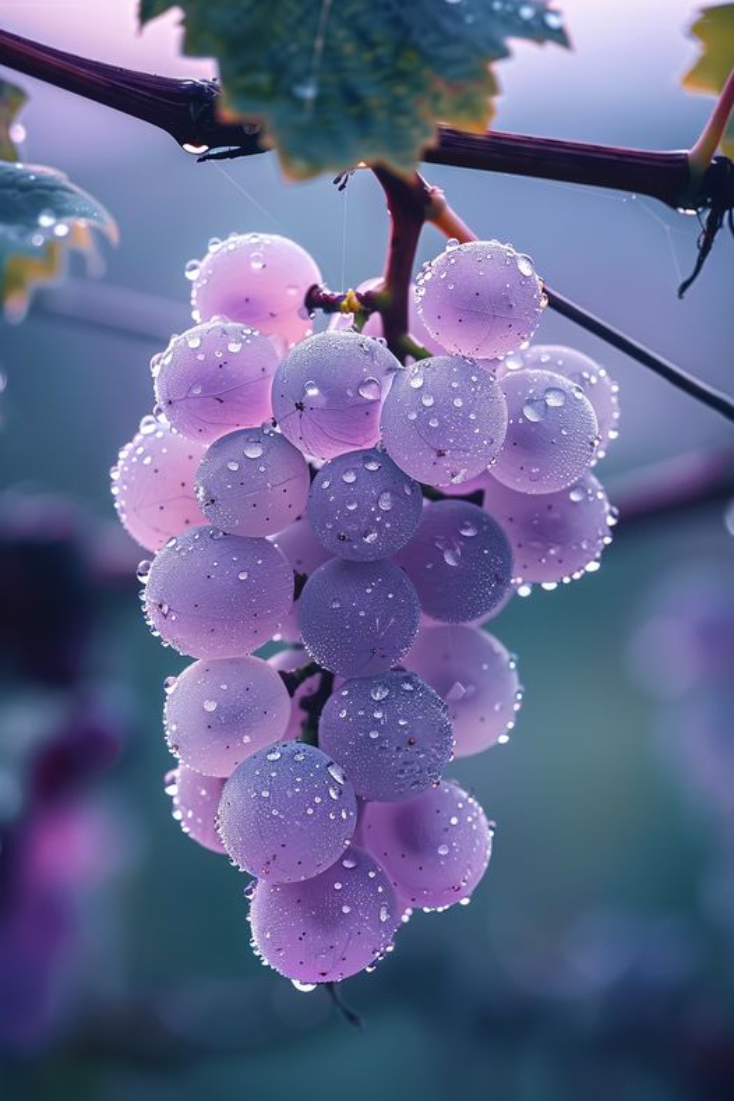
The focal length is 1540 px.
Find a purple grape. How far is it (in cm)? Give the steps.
Position in the image: (286, 812)
Edges: (243, 868), (330, 757)
Span in pixels = sqrt((330 - 243)**2 + (868 - 757)**2) = 141 px
Real span ~ 1.8 cm
Distance = focal length * real span / span in pixels = 1540 * 1.8 / 141 = 19.7 cm
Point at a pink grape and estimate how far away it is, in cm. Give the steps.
Position in the image: (325, 921)
Edges: (256, 946), (394, 896)
Span in pixels = sqrt((394 - 256)**2 + (946 - 896)**2) = 147 px
Real span ~ 1.9 cm
Distance = focal length * real span / span in pixels = 1540 * 1.9 / 147 = 19.9 cm
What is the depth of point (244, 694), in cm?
20.4
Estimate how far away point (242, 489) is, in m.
0.20
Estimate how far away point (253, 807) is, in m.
0.19
